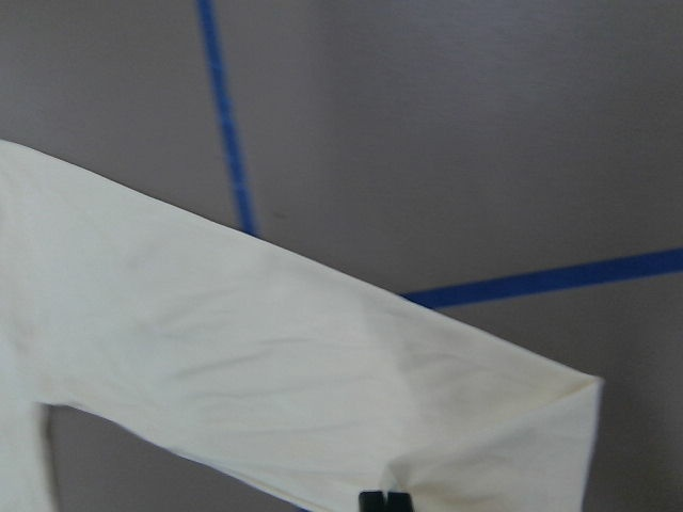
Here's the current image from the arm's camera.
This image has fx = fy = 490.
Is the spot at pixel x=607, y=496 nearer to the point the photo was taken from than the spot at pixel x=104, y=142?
yes
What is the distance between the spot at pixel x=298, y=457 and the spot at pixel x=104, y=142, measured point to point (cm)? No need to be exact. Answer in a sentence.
In the real scene, the spot at pixel x=298, y=457 and the spot at pixel x=104, y=142 are separated by 22 cm, point to point.
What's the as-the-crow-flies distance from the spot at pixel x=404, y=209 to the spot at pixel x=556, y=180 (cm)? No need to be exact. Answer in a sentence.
A straight line from the spot at pixel x=404, y=209 to the spot at pixel x=556, y=180 would be 7 cm long.
